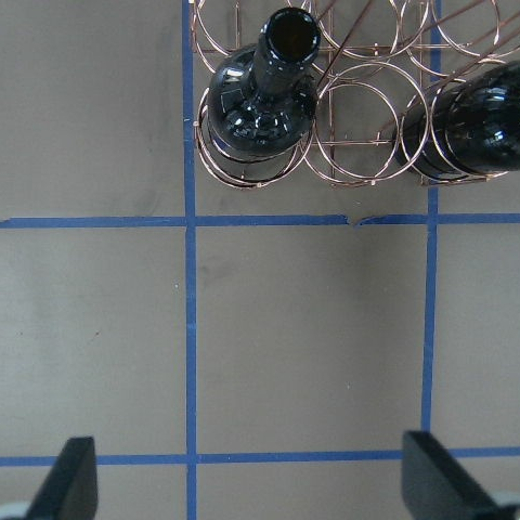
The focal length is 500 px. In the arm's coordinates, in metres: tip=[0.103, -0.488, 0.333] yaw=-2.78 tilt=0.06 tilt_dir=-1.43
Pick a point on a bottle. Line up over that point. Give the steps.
Bottle: at (262, 92)
Where the gripper would land: (217, 308)
Error right in the image ≈ 0.022 m
Error up in the image ≈ 0.149 m
Image right, in the arm's axes = (cos(yaw), sin(yaw)) = (cos(-2.78), sin(-2.78)) = (-0.935, -0.354)
Image up, in the arm's axes = (-sin(yaw), cos(yaw)) = (0.354, -0.935)
Move = error right * image right + error up * image up = 0.022 * (-0.935, -0.354) + 0.149 * (0.354, -0.935) = (0.032, -0.147) m
Target = tip + move = (0.103, -0.488) + (0.032, -0.147) = (0.135, -0.635) m
Length of the move = sqrt(0.032^2 + (-0.147)^2) = 0.150 m
Lined up to begin with (within 0.02 m)? 0.150 >= 0.02, so no
